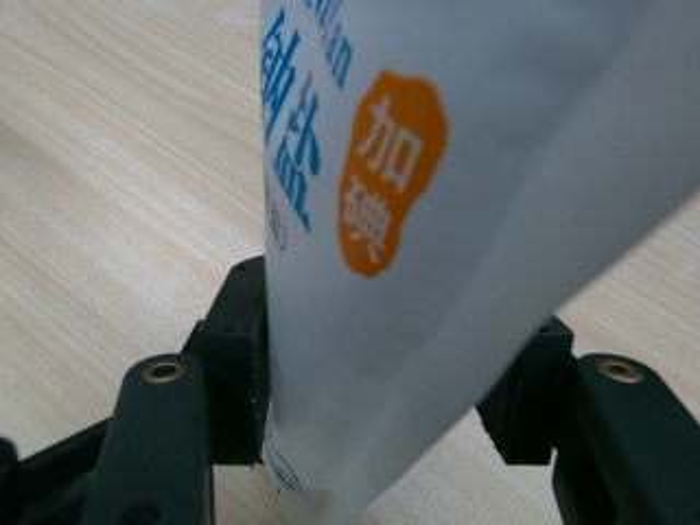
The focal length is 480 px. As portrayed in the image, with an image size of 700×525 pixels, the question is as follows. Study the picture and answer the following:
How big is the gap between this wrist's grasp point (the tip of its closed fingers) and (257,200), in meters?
0.100

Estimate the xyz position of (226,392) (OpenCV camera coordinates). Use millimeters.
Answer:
(-19, 20, 73)

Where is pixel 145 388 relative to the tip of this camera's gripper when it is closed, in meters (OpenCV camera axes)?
(-0.030, 0.011, -0.050)

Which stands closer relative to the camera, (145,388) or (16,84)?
(145,388)

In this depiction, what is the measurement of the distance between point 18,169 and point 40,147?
0.015 metres

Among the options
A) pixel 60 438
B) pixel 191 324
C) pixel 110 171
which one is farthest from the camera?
pixel 110 171

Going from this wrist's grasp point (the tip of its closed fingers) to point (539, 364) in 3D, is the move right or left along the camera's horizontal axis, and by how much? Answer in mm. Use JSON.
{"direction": "right", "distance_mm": 27}

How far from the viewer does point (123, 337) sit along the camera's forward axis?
0.484 ft

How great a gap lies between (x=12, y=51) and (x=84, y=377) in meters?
0.178

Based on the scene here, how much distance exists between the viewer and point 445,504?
14.2 centimetres

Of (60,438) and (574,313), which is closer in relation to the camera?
(60,438)

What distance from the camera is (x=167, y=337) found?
15.1 cm

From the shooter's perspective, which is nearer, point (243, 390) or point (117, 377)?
point (243, 390)

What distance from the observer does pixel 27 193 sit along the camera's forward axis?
0.170 metres

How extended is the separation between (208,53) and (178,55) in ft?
0.056

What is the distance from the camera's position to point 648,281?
0.227 metres

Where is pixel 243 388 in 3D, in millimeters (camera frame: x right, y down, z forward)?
(-17, 20, 73)

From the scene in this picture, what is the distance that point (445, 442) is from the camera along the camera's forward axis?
153mm

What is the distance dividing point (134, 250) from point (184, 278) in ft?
0.072

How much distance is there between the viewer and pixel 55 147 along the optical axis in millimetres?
188

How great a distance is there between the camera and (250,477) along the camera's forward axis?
5.22 inches

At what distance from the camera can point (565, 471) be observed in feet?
0.238

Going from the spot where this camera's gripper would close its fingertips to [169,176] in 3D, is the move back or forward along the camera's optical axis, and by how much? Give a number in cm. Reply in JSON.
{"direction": "forward", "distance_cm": 8.0}

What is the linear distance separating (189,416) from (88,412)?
9.4cm

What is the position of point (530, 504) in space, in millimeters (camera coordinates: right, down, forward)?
(55, 74, 148)

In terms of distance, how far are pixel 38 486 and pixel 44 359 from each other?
0.093m

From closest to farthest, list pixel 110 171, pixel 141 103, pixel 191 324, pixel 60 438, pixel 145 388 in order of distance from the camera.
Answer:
pixel 145 388
pixel 60 438
pixel 191 324
pixel 110 171
pixel 141 103
